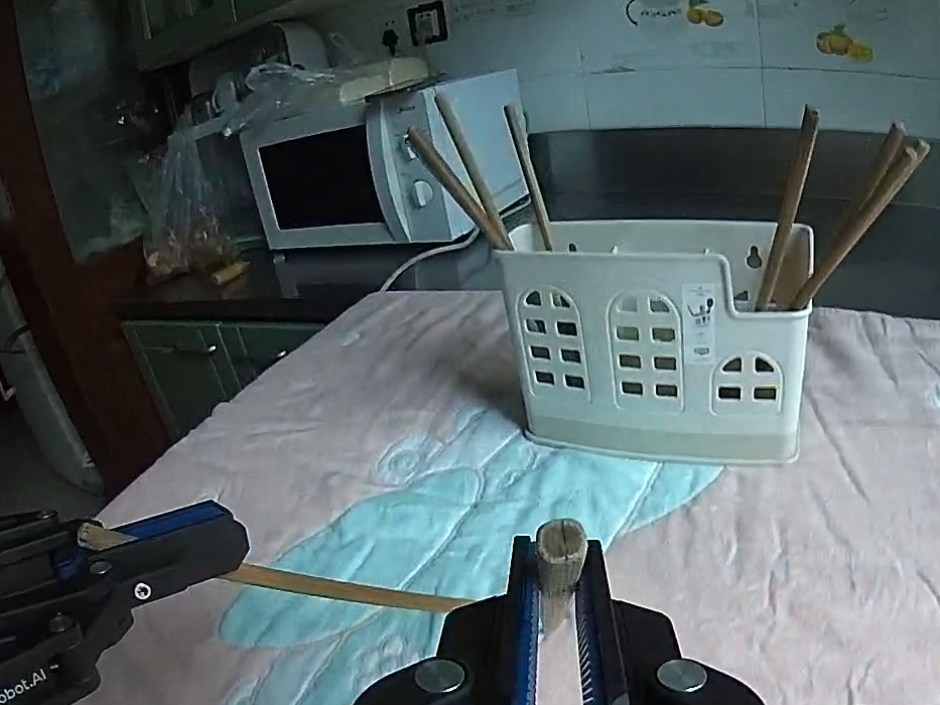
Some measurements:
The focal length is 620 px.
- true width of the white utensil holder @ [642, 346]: 7.4 inches
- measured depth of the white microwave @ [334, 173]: 36.9 inches
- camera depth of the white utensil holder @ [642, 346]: 14.7 inches
